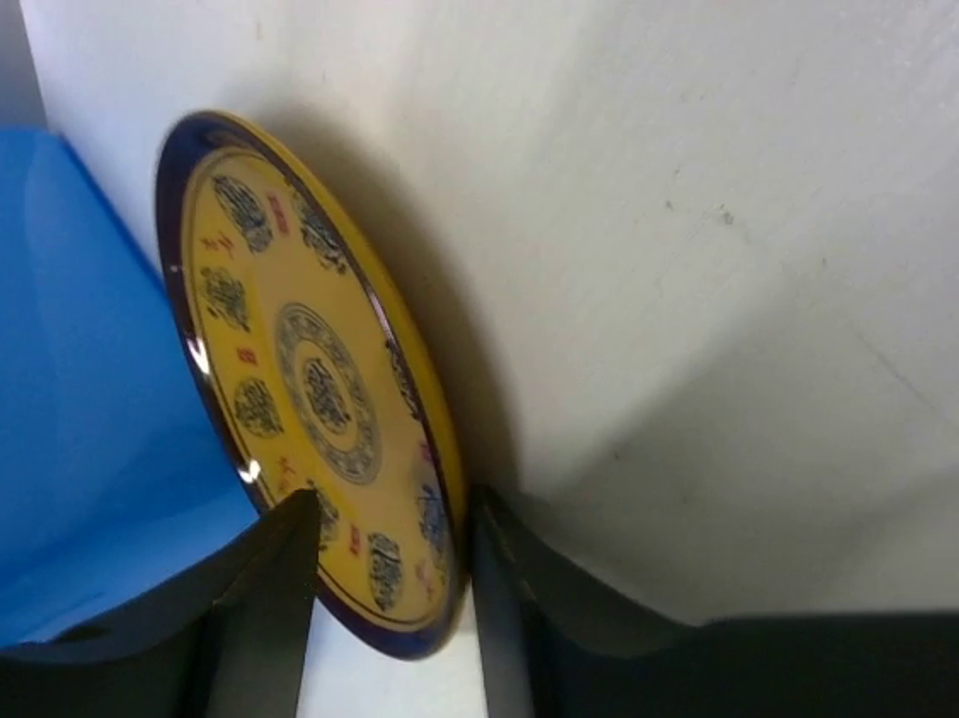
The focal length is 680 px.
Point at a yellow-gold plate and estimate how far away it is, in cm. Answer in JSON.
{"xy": [302, 341], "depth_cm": 18.2}
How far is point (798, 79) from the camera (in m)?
0.067
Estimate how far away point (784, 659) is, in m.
0.032
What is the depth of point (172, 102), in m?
0.205
